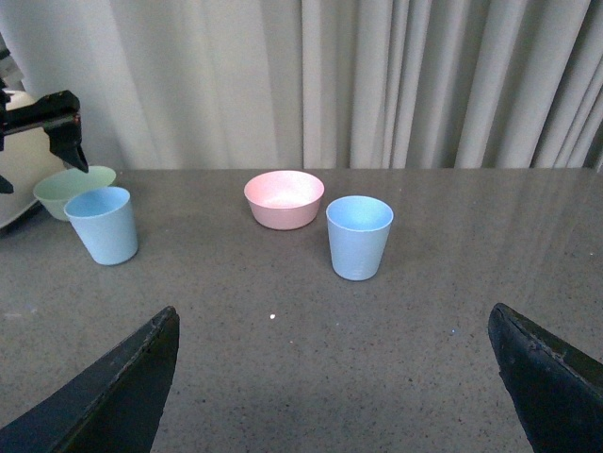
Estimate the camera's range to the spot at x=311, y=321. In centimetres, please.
Estimated at 41.0 centimeters.
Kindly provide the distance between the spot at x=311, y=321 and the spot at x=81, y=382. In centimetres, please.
They're about 35.1 centimeters apart.
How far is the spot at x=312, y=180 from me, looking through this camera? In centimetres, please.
It's 60.6 centimeters away.
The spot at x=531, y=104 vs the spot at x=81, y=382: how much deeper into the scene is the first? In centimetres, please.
By about 58.0 centimeters.
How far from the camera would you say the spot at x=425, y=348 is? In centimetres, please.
The depth is 37.7 centimeters.
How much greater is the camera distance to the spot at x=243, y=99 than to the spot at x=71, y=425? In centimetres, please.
Roughly 60.8 centimeters.
